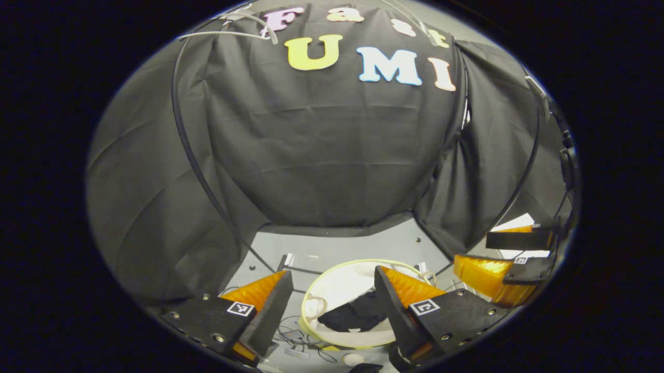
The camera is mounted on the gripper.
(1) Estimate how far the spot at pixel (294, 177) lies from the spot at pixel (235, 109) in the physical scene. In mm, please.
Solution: 567
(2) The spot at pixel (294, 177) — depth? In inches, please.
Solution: 36.9
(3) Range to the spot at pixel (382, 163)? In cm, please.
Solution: 88.2
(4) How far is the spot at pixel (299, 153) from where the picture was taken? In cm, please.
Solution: 84.0
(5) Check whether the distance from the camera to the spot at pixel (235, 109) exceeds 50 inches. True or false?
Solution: false
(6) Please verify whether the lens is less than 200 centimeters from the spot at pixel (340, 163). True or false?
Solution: true
